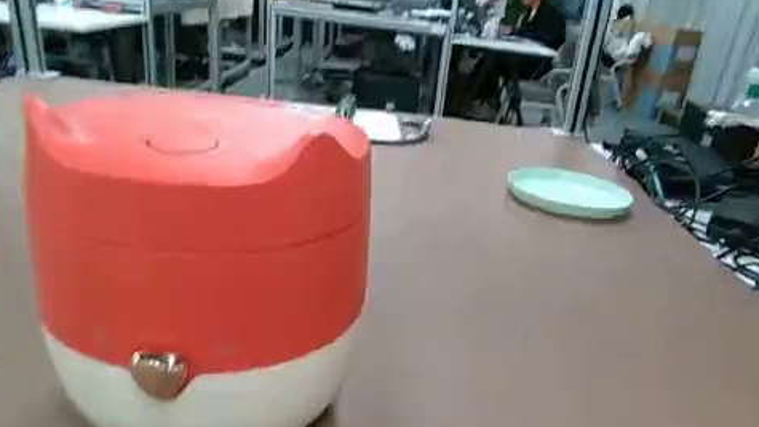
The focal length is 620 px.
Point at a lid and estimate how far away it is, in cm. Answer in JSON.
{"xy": [154, 171], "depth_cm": 25.3}
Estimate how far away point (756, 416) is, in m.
0.473
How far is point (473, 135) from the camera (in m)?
1.304
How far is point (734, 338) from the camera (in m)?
0.590
